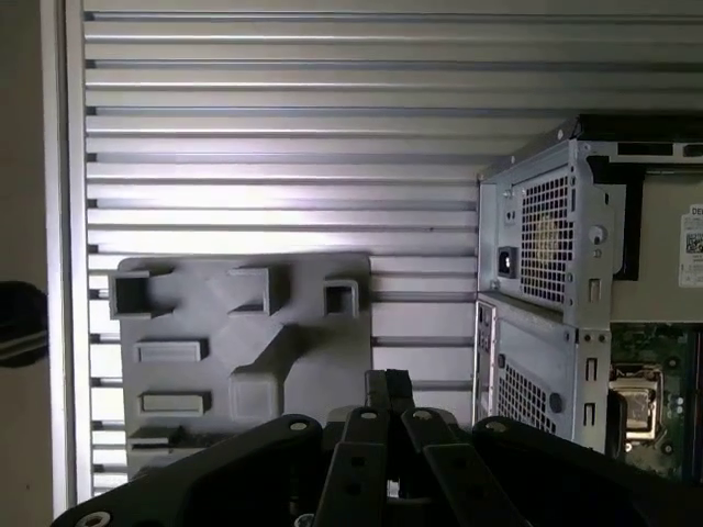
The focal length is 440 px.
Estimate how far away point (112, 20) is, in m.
0.365
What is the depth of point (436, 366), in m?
0.379
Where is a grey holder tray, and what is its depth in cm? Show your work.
Location: (235, 343)
Edge pixels: (123, 366), (371, 360)
Size in the image = sqrt((371 - 123)**2 + (366 - 360)**2) = 248 px
Physical size ~ 21.5 cm
Depth = focal length * physical size / size in the image = 440 * 21.5 / 248 = 38.1 cm
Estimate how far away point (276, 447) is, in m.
0.100
